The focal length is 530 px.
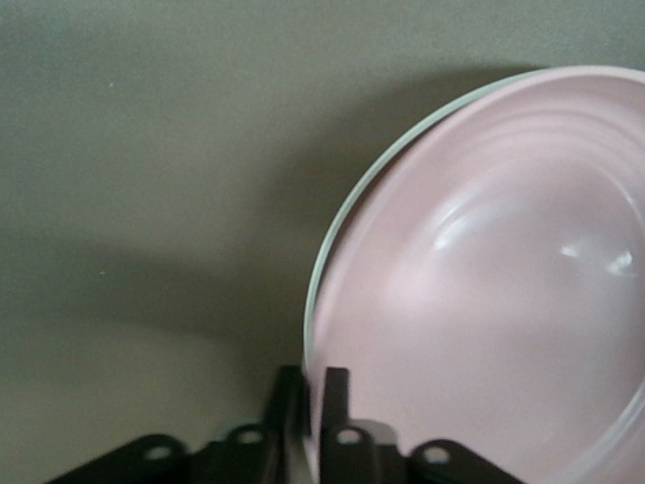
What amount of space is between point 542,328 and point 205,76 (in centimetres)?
15.3

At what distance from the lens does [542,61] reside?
0.630 feet

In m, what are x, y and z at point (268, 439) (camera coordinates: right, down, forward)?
(-0.012, 0.045, 0.121)

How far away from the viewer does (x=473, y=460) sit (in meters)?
0.11

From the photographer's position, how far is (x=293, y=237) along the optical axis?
8.23 inches

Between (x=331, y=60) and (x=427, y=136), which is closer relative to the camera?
(x=427, y=136)

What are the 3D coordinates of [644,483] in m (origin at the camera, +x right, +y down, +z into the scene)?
(0.126, 0.094, 0.203)

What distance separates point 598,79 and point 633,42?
58mm

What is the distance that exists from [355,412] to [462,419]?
0.04 meters

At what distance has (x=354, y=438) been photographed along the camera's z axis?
12.0cm

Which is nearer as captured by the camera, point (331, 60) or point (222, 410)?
point (331, 60)

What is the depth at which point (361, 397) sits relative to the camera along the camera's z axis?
183 mm

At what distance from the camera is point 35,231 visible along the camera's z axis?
0.20 meters

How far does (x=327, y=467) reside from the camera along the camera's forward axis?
10.9cm

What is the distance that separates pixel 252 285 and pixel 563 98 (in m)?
0.13

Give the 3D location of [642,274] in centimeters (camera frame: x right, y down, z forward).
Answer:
(11.8, 1.2, 18.7)

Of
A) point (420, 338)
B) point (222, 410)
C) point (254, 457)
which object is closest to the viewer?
point (254, 457)

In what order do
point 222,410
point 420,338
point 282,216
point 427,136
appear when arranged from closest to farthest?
point 427,136
point 420,338
point 282,216
point 222,410

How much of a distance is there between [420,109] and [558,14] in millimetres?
62

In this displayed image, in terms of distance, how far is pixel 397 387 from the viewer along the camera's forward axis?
0.610 ft

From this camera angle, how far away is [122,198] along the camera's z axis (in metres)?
0.20

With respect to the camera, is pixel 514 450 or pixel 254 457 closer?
pixel 254 457

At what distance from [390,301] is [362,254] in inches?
0.83
